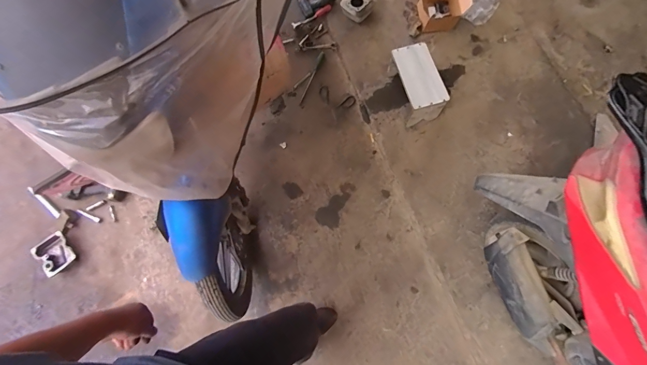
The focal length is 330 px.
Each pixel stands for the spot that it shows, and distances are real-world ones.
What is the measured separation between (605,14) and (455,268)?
1635mm

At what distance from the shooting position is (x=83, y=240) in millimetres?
1480

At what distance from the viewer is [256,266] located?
4.768 feet

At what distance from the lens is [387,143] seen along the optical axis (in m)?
1.59

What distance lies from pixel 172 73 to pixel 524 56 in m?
1.79

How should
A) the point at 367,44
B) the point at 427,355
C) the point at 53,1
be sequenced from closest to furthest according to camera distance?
the point at 53,1, the point at 427,355, the point at 367,44

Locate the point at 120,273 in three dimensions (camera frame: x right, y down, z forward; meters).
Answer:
(-0.881, 0.394, 1.444)

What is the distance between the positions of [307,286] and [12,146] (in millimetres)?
1592

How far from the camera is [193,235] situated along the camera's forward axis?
2.897 feet

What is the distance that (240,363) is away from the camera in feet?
2.29

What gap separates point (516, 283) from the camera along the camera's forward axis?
1.03 metres

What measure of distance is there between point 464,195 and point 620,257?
0.76m

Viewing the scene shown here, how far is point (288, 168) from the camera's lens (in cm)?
157.0

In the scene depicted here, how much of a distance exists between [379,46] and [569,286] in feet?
4.37

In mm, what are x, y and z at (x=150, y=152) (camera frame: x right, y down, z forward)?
(-327, -56, 632)

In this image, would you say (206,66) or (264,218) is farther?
(264,218)

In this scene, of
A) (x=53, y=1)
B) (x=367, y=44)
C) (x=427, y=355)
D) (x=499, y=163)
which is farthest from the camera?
(x=367, y=44)

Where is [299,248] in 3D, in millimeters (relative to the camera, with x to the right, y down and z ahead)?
(-105, 291, 1478)

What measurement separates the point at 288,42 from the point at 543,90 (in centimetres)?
130.9

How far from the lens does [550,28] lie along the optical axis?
177.0cm

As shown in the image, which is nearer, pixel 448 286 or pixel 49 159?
pixel 448 286

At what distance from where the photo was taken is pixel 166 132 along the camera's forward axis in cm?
61.7
